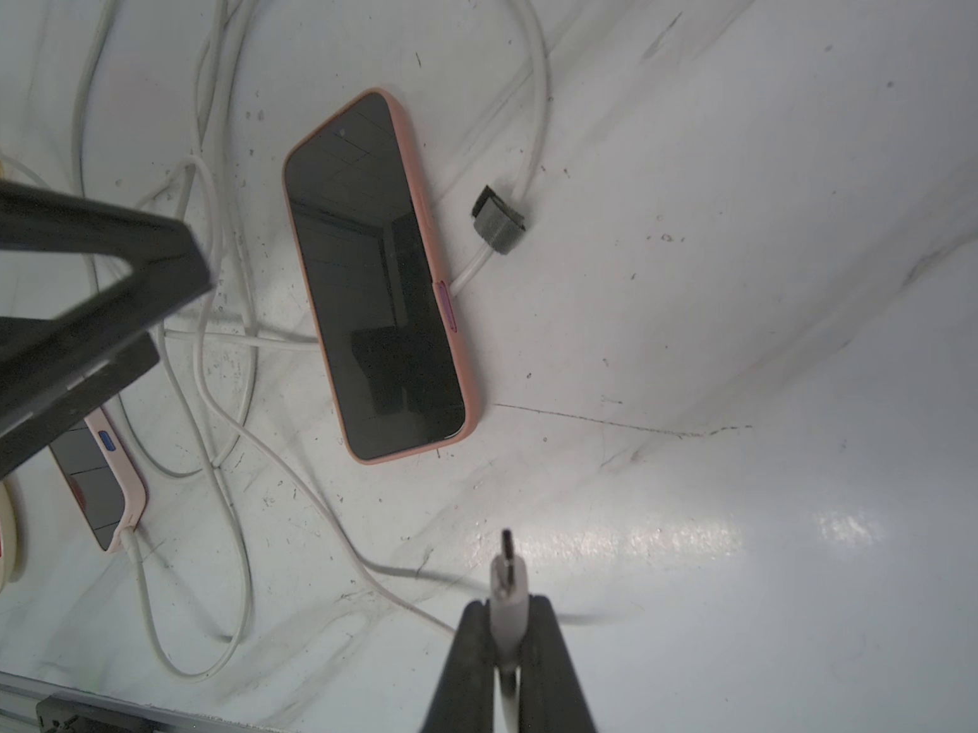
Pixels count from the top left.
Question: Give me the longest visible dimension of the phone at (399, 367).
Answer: 15 centimeters

